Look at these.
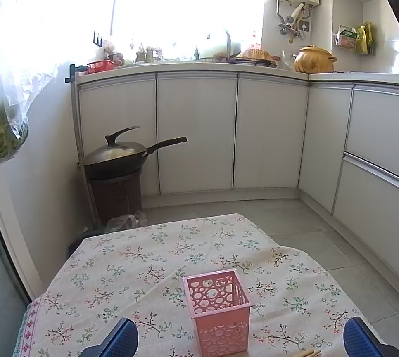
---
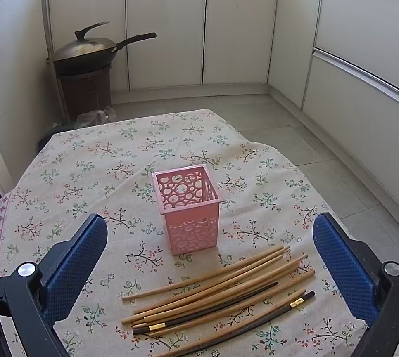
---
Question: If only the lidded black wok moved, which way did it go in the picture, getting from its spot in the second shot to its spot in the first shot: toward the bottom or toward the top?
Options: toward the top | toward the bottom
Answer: toward the bottom

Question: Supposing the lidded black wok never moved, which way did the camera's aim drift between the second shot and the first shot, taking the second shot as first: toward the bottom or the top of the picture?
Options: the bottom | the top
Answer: the top

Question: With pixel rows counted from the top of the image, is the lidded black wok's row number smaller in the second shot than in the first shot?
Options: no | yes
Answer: yes

